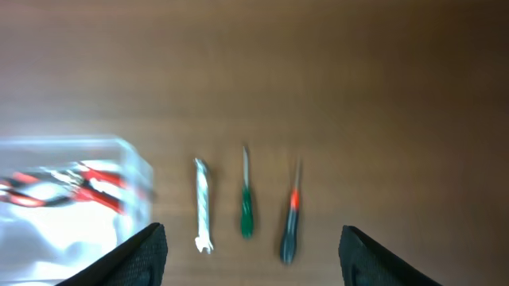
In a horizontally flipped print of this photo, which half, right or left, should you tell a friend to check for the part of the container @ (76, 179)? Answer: right
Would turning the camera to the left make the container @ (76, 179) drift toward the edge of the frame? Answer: no
